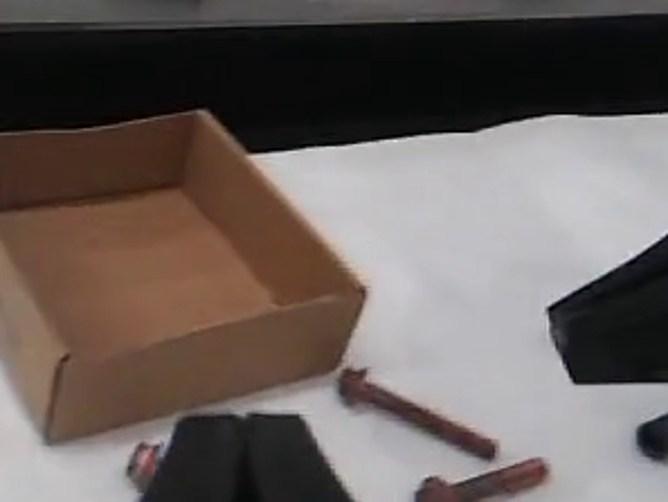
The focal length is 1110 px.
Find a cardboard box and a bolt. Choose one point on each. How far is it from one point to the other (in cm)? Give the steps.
Cardboard box: pixel (145, 280), depth ≈ 53.3 cm
Bolt: pixel (354, 388), depth ≈ 49.5 cm
Gap across the image ≈ 10.6 cm
Depth gap = 53.3 - 49.5 = 3.8 cm
Total distance = √(gap across the image² + depth gap²) = √(10.6² + 3.8²) = 11.3 cm
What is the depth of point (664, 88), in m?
0.91
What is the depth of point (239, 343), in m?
0.46
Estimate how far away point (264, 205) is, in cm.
53.7
